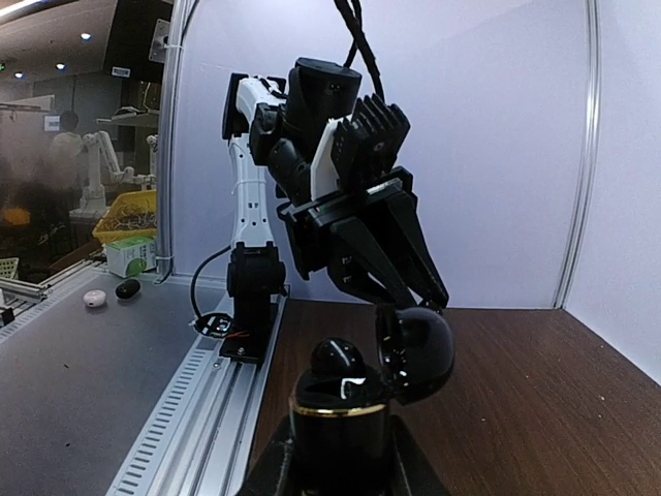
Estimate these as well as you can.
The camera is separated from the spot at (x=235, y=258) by 0.508 m.
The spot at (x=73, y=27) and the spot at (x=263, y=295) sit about 3.797 m from each other.
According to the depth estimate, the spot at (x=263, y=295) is 0.546 m from the camera.
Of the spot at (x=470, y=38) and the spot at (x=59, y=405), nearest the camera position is the spot at (x=59, y=405).
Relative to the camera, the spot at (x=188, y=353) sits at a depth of 0.485 m.
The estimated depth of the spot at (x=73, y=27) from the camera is 2.321 m.
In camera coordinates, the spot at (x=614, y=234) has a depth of 0.640 m.
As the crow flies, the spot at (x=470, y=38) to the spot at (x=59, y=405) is 0.994 m.
